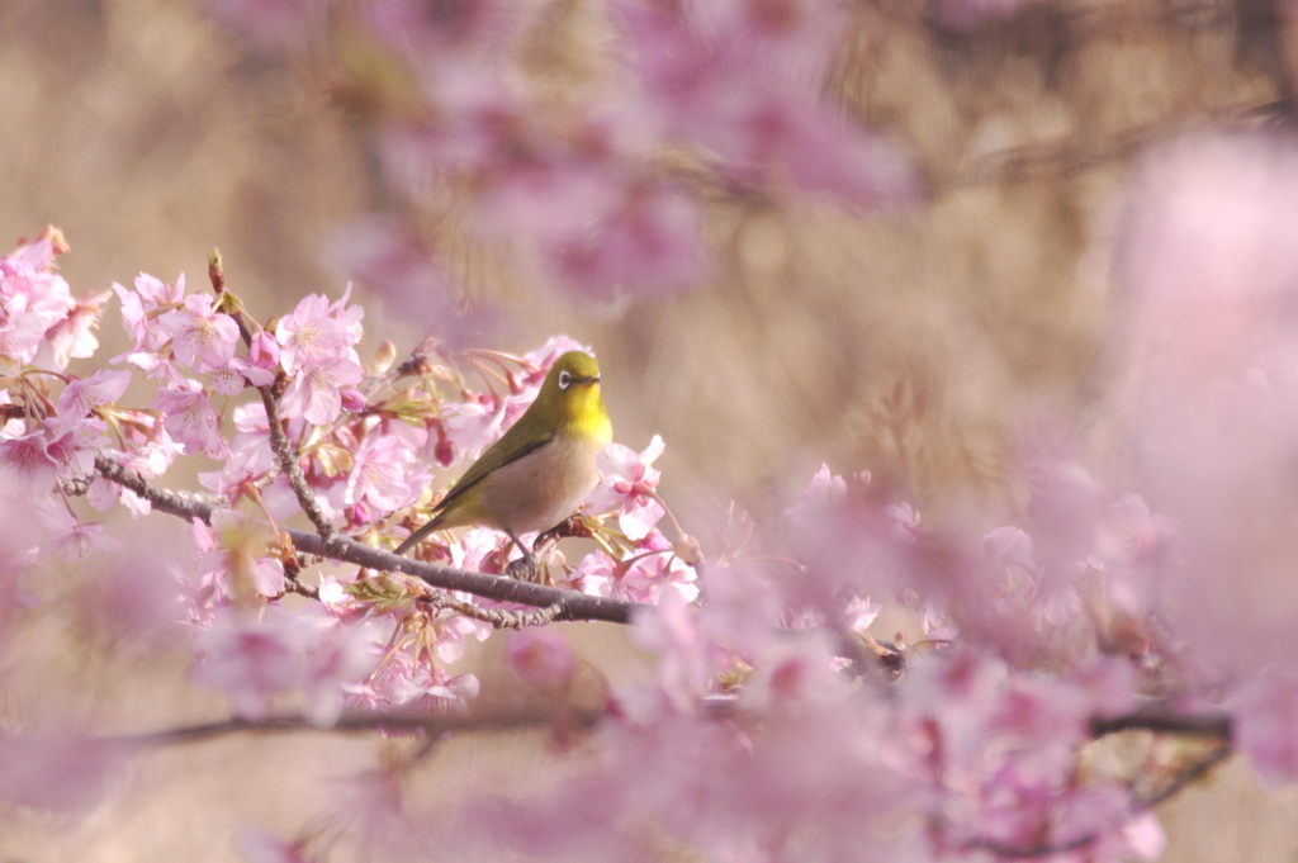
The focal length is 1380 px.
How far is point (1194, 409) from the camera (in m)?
0.289
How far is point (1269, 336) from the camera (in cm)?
29.2
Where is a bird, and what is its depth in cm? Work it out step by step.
Position in the image: (534, 463)
Edge pixels: (403, 553), (598, 364)
Size in the image = sqrt((598 - 403)^2 + (553 - 364)^2) = 272 px
True size ≈ 10.3 cm
Distance = focal length * true size / size in the image = 1380 * 10.3 / 272 = 52.3 cm
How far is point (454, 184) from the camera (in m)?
0.346
